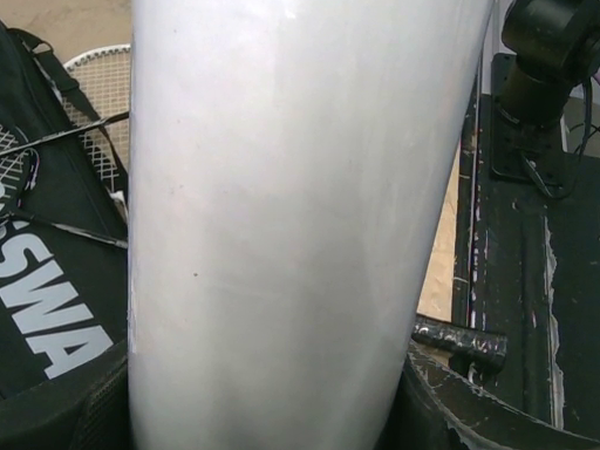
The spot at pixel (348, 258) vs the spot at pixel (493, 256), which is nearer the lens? Pretty sure it's the spot at pixel (348, 258).
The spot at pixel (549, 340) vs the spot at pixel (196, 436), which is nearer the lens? Pretty sure it's the spot at pixel (196, 436).
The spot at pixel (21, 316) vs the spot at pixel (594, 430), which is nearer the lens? Pretty sure it's the spot at pixel (594, 430).
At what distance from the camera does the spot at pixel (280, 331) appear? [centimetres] 7.9 centimetres or so.
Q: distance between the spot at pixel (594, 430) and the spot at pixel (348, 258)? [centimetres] Roughly 4.4 centimetres.
